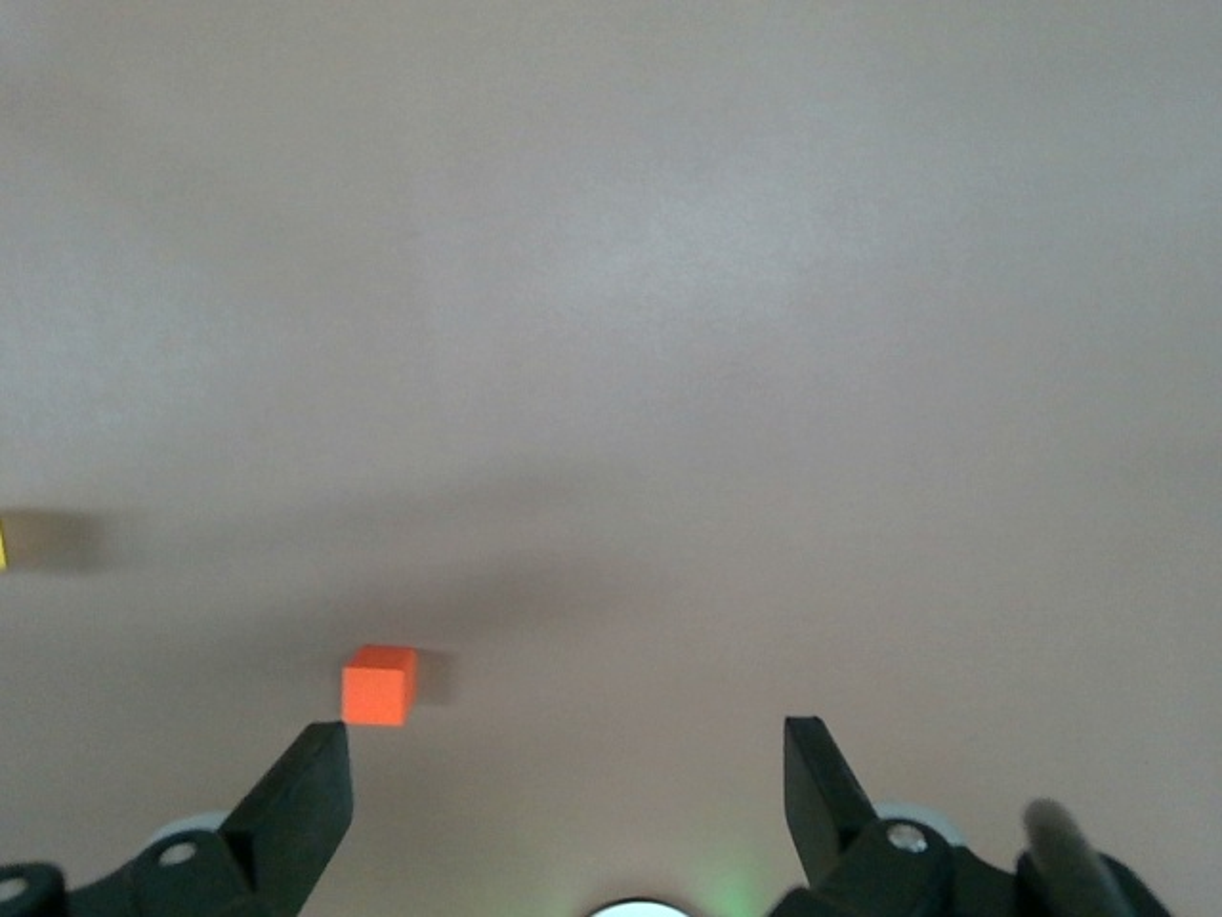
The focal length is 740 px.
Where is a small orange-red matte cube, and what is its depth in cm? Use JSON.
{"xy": [379, 677], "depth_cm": 61.1}
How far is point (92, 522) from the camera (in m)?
0.629
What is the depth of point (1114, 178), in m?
0.624
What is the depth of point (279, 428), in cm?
62.5
